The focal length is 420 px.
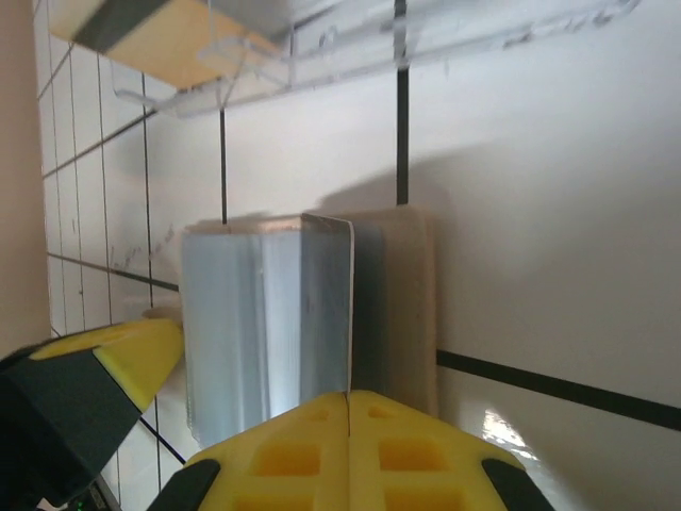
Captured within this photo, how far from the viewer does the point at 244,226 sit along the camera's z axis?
16.7 cm

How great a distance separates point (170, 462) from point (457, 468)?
0.814 ft

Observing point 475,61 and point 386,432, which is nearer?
point 386,432

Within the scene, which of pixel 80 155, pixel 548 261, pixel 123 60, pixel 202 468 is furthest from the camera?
pixel 80 155

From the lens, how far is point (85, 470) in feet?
0.588

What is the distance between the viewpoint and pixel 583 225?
8.0cm

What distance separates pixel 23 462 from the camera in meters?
0.176

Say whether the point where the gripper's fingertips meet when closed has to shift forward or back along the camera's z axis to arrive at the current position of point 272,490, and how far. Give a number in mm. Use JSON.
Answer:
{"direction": "back", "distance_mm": 36}

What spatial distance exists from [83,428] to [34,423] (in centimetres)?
1.8

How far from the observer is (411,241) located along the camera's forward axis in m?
0.107

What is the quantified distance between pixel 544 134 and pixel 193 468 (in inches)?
3.42

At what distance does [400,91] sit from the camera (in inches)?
4.32

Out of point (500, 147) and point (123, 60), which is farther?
point (123, 60)

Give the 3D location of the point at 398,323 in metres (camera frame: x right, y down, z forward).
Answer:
(0.015, 0.016, 0.109)

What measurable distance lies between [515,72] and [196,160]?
6.19 inches

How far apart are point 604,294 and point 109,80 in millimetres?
341

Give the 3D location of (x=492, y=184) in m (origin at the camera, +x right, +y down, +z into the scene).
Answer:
(0.034, -0.017, 0.093)

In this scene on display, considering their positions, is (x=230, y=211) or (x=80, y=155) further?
(x=80, y=155)

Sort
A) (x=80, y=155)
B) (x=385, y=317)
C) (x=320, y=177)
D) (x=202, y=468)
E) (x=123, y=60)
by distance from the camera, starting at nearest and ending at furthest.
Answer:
(x=202, y=468), (x=385, y=317), (x=320, y=177), (x=123, y=60), (x=80, y=155)

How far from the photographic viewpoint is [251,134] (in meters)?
0.165

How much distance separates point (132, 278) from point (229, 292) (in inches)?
6.34

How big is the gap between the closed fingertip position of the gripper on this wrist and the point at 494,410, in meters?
0.033

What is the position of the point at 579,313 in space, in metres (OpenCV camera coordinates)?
(0.046, 0.010, 0.081)

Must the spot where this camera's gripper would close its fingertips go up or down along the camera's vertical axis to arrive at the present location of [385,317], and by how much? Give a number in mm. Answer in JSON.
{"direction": "up", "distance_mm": 19}

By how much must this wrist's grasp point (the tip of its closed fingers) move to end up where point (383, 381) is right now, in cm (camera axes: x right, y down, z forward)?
(1.0, -0.2, 2.0)

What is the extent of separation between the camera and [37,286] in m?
0.577

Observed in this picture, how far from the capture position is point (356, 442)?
68 millimetres
